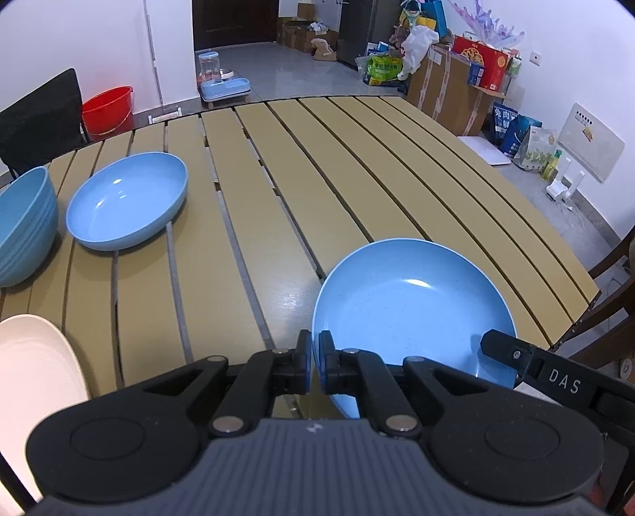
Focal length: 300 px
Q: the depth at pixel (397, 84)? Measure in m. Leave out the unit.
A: 2.0
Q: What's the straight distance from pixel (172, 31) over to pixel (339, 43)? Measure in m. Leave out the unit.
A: 1.8
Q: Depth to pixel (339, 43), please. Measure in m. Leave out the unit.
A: 2.3
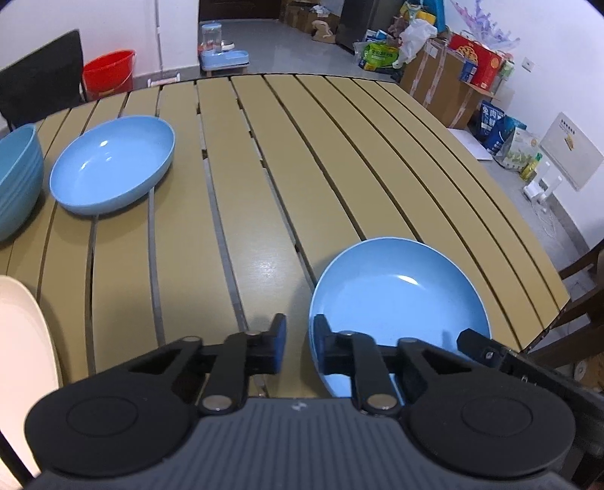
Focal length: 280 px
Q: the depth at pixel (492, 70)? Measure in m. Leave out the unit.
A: 1.1
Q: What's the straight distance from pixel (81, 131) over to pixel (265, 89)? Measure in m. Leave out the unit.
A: 0.3
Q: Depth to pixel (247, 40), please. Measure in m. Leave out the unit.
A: 2.0
